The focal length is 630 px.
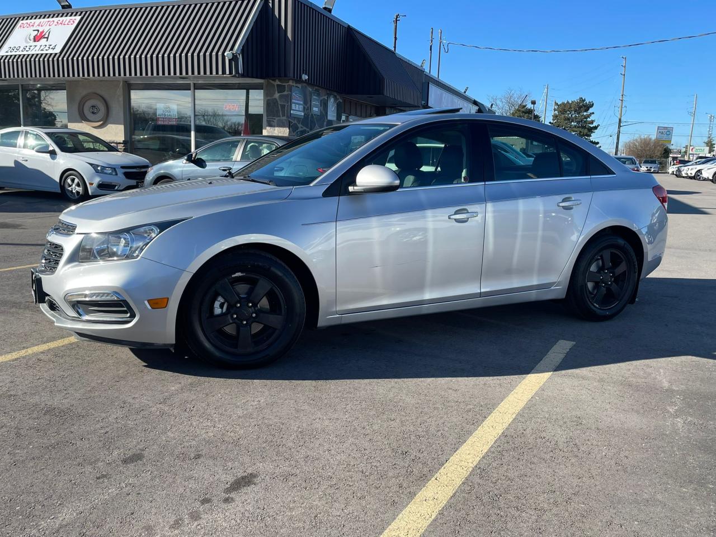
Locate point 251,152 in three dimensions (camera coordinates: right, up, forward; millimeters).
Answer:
(-1859, 2026, 11055)

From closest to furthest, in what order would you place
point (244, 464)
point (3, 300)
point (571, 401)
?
point (244, 464) → point (571, 401) → point (3, 300)

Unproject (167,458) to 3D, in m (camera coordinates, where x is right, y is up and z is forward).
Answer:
(-0.88, -0.88, 2.93)

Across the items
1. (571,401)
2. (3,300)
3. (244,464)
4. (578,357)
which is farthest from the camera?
(3,300)

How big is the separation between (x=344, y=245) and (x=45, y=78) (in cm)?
1710

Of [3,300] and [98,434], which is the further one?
[3,300]

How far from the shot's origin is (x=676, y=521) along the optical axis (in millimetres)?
2539

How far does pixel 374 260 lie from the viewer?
421cm

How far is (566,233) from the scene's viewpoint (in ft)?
16.3

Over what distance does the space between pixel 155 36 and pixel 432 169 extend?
13.3 metres

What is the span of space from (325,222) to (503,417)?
1.62 m

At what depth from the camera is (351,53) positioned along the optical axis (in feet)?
59.2

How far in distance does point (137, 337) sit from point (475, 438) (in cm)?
203

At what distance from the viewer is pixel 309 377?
3977 mm

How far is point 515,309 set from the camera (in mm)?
5812

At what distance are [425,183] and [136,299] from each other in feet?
6.91

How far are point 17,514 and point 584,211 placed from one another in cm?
431

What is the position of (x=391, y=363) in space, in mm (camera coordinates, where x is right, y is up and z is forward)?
(225, -642, 4266)

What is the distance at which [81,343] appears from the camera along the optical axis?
4484 mm

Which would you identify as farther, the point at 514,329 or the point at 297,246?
the point at 514,329

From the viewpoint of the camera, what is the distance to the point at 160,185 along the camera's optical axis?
4.71 metres

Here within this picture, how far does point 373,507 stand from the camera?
2584mm

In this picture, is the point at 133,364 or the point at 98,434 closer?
the point at 98,434
